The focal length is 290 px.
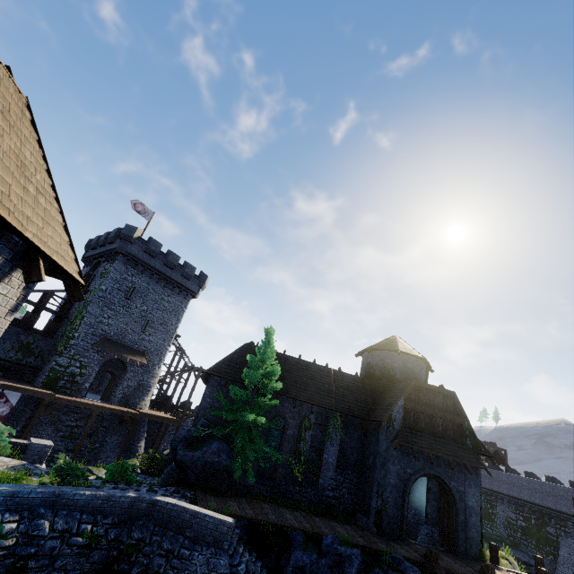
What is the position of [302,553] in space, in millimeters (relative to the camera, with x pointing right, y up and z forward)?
(637, -10829, 11648)

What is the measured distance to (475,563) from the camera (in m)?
15.9

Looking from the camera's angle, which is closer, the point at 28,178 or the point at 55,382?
the point at 28,178

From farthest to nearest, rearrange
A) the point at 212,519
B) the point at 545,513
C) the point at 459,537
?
the point at 545,513
the point at 459,537
the point at 212,519

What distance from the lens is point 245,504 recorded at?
14.6 meters

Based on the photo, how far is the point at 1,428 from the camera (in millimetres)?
13438

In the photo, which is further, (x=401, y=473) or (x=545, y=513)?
(x=545, y=513)

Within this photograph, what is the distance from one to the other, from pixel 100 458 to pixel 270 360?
69.1 feet

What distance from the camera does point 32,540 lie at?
7879mm

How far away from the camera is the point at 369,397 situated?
22328 mm

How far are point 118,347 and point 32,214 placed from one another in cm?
2758

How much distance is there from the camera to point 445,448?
1797 cm

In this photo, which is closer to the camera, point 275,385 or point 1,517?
point 1,517

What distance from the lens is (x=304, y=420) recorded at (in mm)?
20234

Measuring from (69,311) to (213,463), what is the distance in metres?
24.1

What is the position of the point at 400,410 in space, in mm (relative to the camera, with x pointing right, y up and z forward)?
(7449, -8097, 18844)

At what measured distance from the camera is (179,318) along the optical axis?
115ft

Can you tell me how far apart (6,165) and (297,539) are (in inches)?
643

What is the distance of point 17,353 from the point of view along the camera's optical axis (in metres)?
24.8

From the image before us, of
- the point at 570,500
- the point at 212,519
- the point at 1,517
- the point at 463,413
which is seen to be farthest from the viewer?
the point at 570,500

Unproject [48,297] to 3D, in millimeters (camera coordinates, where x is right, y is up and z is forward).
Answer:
(-23166, -1003, 27922)

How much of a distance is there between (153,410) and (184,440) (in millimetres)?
21812

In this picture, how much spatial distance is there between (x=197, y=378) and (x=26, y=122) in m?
37.4
